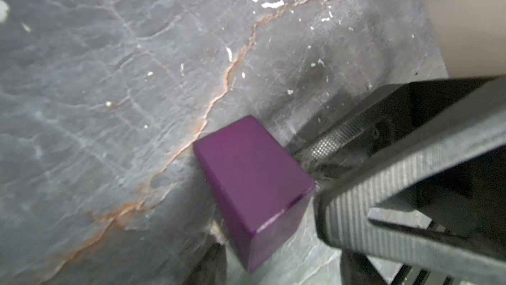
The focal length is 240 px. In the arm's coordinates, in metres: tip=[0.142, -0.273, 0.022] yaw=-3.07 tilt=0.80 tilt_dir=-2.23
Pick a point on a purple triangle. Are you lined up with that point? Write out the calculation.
Purple triangle: at (254, 193)
Where the gripper would land, going straight down: (279, 250)
Error right in the picture ~ -0.016 m
Error up in the picture ~ 0.024 m
Picture right, in the arm's axes = (cos(yaw), sin(yaw)) = (cos(-3.07), sin(-3.07)) = (-0.997, -0.072)
Picture up, in the arm's axes = (-sin(yaw), cos(yaw)) = (0.072, -0.997)
Move = error right * picture right + error up * picture up = -0.016 * (-0.997, -0.072) + 0.024 * (0.072, -0.997) = (0.018, -0.023) m
Goal = tip + move = (0.142, -0.273) + (0.018, -0.023) = (0.160, -0.296) m
Length of the move = sqrt(0.018**2 + (-0.023)**2) = 0.029 m
Lined up (within 0.02 m)? 0.029 >= 0.02, so no
